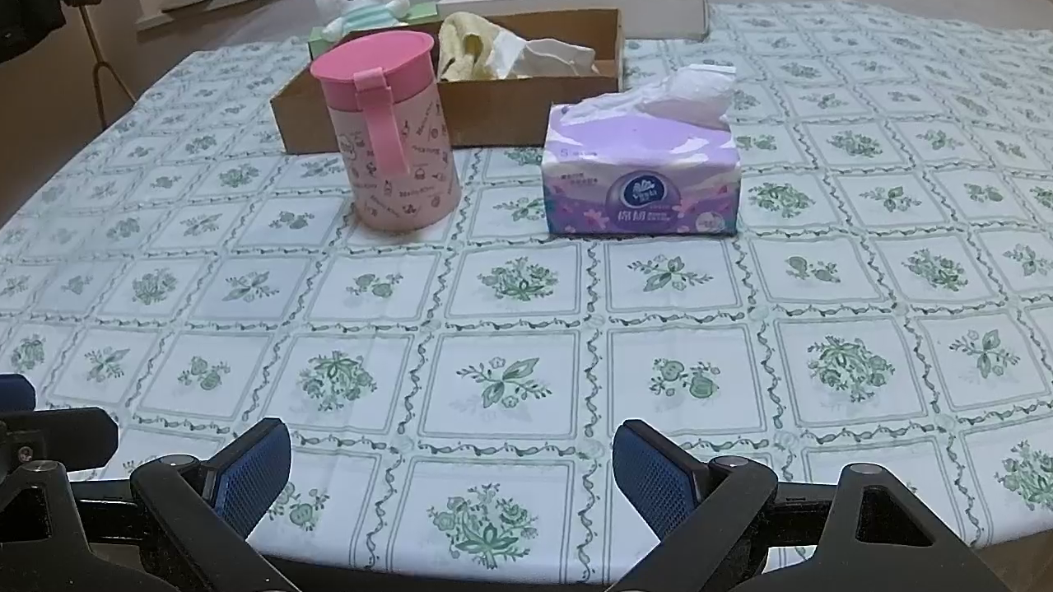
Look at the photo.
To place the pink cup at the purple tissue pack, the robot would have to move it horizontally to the right in the image.
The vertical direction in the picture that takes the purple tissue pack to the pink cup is up.
